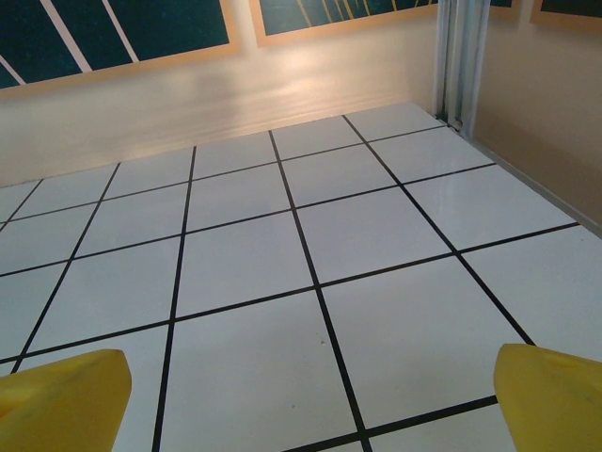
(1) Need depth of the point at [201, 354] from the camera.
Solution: 22.4 centimeters
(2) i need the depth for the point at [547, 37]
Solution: 34.2 centimeters
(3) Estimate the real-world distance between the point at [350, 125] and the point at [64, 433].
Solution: 44.5 centimeters
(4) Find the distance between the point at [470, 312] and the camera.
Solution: 22.1 centimeters
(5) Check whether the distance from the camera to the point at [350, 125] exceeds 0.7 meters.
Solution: No
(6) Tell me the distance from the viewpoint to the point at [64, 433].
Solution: 7.1 centimeters
